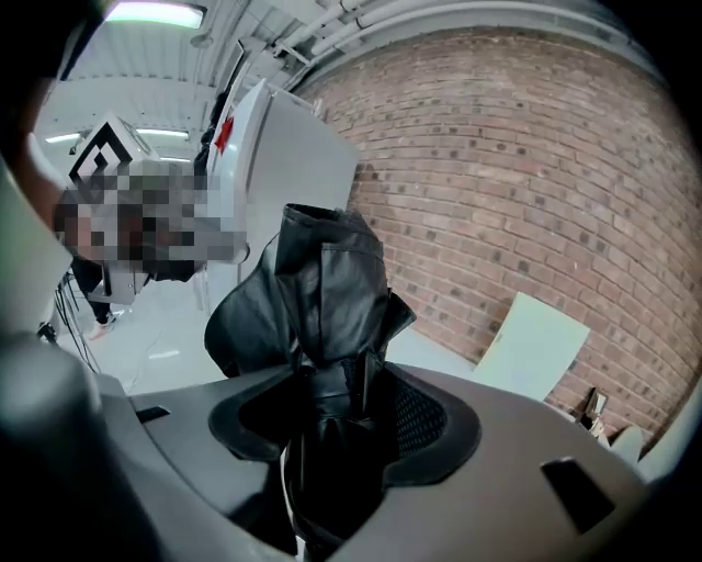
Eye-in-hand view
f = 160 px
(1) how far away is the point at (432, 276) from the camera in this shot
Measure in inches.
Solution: 24.9
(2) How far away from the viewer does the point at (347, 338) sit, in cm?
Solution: 8.3
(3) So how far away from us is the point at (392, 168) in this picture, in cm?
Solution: 67.9
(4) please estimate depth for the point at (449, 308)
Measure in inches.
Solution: 23.6
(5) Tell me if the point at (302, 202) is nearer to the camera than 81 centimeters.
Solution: yes
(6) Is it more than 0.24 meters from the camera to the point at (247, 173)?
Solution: yes
